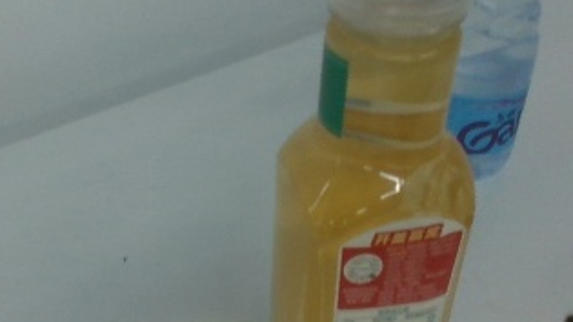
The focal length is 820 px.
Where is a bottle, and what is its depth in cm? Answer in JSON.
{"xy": [373, 181], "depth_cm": 25.9}
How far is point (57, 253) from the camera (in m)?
0.457
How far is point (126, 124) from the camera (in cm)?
55.2
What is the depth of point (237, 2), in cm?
64.1
